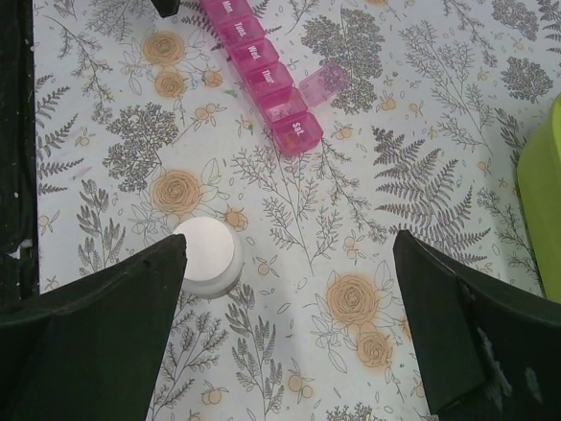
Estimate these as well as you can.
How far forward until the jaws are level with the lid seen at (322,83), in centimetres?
24.1 centimetres.
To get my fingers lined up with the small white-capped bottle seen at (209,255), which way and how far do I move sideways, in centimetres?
It comes to 4.8 centimetres to the left.
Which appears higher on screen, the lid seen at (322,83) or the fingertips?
The lid seen at (322,83) is higher in the image.
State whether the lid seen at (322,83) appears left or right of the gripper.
Going by the photo, right.
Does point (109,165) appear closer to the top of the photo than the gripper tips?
Yes.
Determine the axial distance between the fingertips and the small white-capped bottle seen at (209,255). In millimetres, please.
32 millimetres or so.
